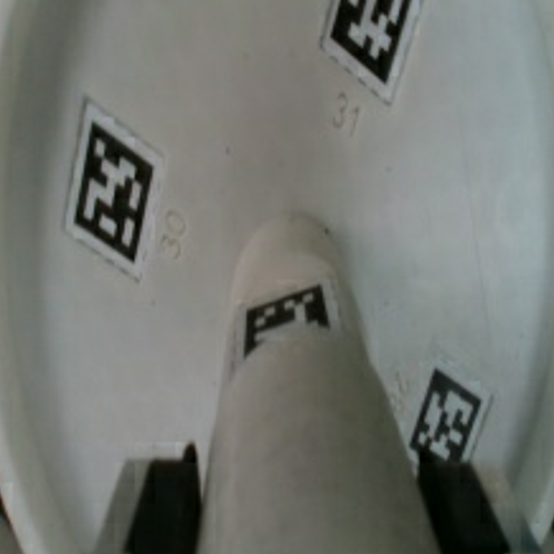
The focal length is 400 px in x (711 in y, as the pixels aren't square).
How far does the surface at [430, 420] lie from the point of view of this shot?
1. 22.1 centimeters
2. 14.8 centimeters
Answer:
2. 14.8 centimeters
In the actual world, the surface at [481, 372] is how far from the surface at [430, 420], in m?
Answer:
0.020 meters
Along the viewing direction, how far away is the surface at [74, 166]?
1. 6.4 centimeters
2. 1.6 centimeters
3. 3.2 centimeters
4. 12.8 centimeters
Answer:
4. 12.8 centimeters
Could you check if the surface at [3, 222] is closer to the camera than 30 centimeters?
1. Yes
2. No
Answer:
1. Yes
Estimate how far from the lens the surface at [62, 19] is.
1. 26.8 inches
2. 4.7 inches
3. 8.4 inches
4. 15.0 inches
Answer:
2. 4.7 inches
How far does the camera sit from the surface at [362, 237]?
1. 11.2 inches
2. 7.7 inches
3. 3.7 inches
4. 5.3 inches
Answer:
4. 5.3 inches
